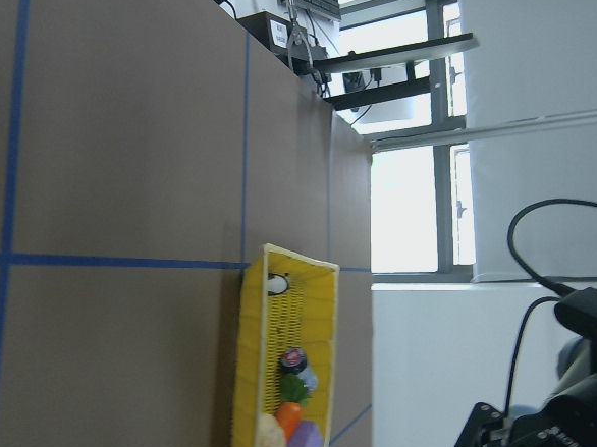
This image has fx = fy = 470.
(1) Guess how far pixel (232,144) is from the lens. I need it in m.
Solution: roughly 0.735 m
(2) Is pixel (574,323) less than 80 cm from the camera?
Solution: yes
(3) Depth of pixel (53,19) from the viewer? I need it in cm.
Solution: roughly 44.6 cm
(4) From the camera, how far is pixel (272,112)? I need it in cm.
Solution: roughly 86.7 cm
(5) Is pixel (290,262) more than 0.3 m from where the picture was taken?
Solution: yes
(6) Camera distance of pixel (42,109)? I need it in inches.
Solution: roughly 17.0 in
